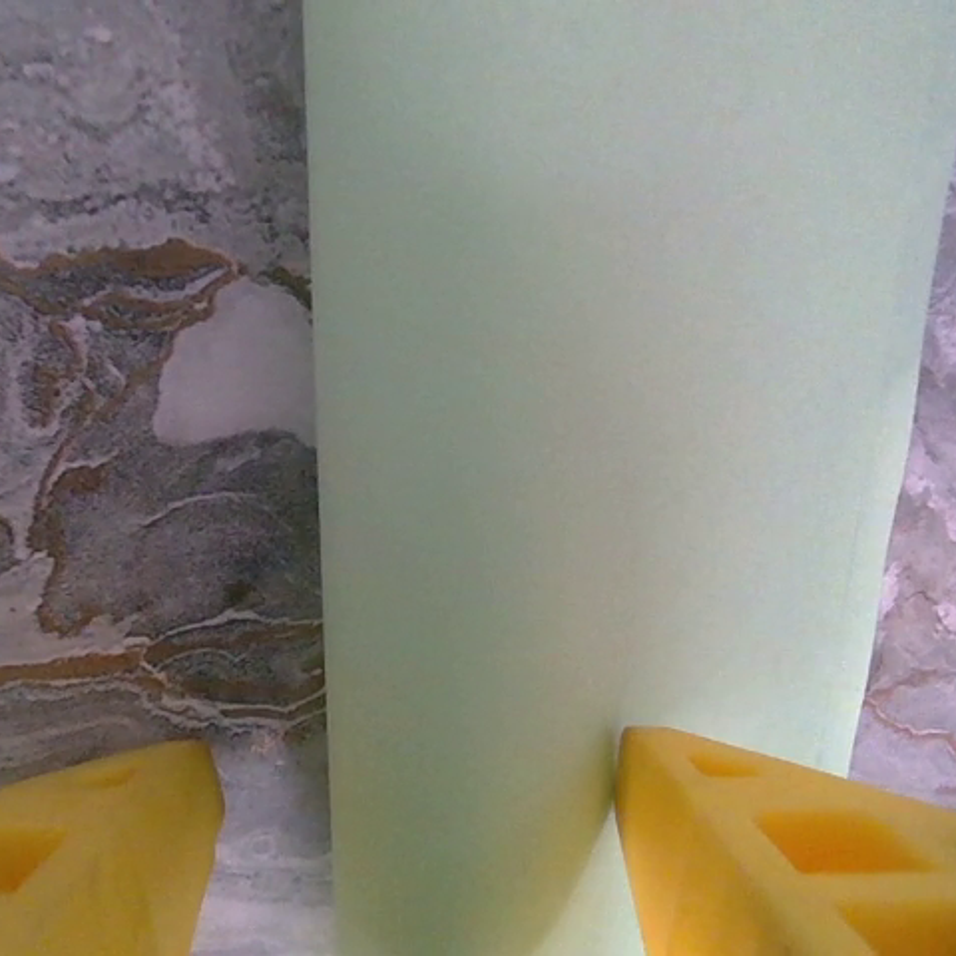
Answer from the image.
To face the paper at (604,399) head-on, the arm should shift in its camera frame up.
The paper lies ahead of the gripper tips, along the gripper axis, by 2.2 cm.
